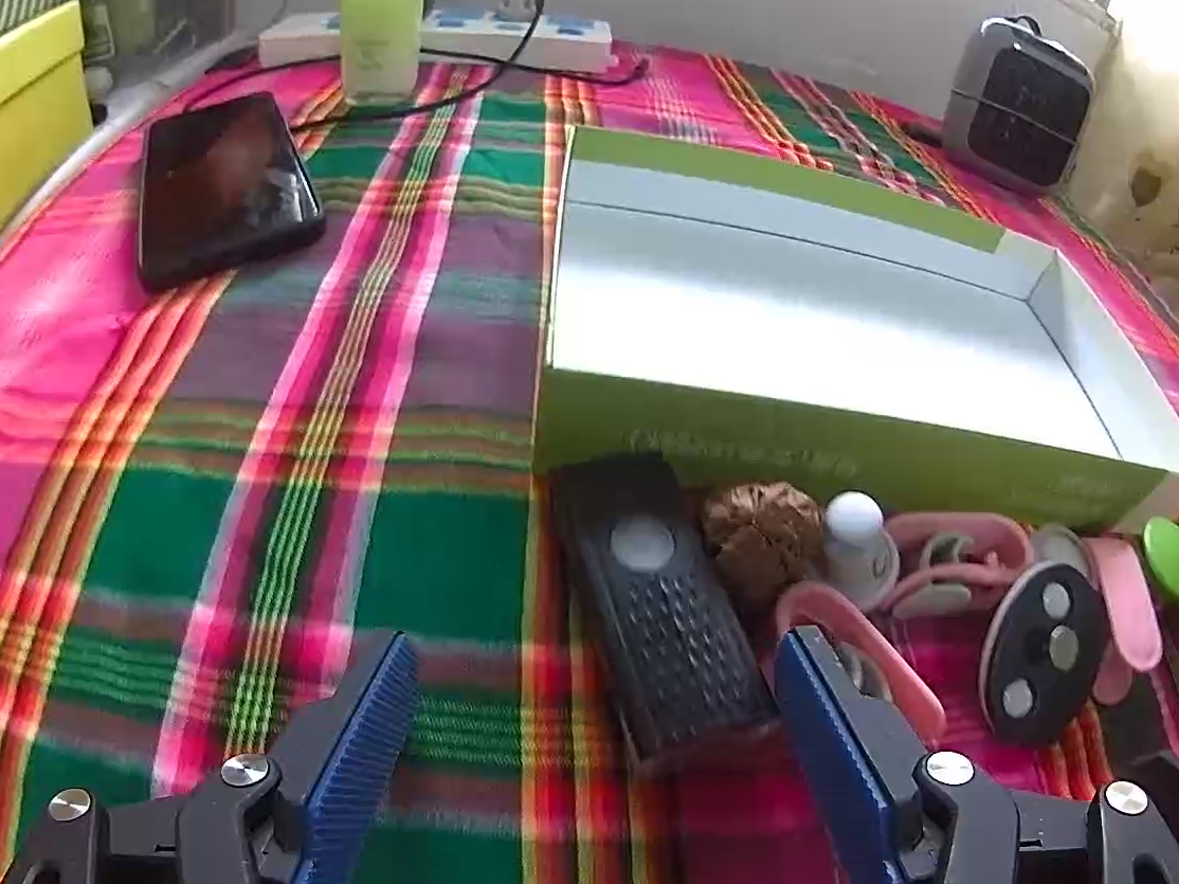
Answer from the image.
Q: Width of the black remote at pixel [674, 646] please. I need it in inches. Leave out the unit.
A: 1.0
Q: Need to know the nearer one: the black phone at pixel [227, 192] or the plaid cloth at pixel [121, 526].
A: plaid cloth
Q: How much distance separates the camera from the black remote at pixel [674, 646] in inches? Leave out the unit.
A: 4.5
